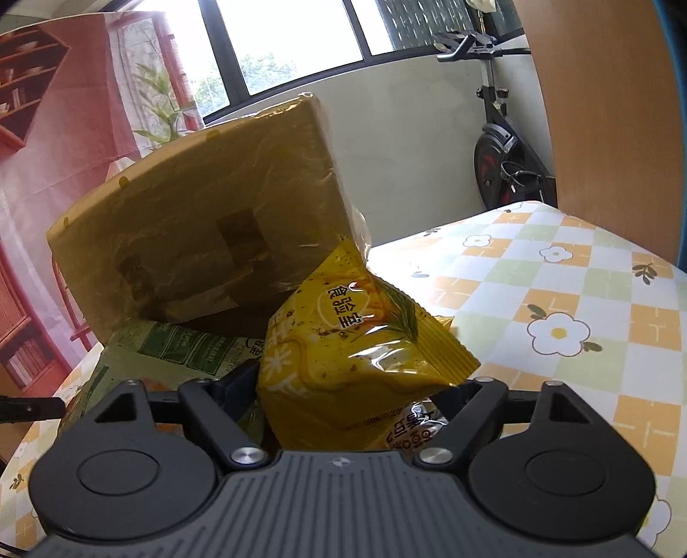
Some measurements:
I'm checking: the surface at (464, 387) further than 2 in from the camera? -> yes
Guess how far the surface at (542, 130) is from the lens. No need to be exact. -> It's roughly 1.07 m from the lens.
